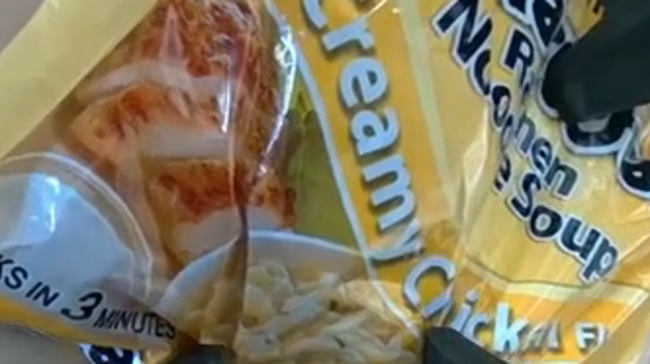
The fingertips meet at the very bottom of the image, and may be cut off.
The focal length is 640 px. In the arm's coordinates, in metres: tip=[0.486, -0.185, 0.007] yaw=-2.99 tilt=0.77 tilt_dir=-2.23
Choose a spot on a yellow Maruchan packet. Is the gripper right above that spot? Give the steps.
Yellow Maruchan packet: pixel (253, 163)
Going straight down, the gripper lands at: (328, 359)
Offset right in the image ~ -0.021 m
Offset up in the image ~ 0.029 m
Image right, in the arm's axes = (cos(yaw), sin(yaw)) = (cos(-2.99), sin(-2.99)) = (-0.989, -0.151)
Image up, in the arm's axes = (-sin(yaw), cos(yaw)) = (0.151, -0.989)
Move = offset right * image right + offset up * image up = -0.021 * (-0.989, -0.151) + 0.029 * (0.151, -0.989) = (0.025, -0.026) m
Goal = tip + move = (0.486, -0.185) + (0.025, -0.026) = (0.511, -0.211) m
Length of the move = sqrt(0.025**2 + (-0.026)**2) = 0.036 m
Lined up (within 0.02 m)? 0.036 >= 0.02, so no
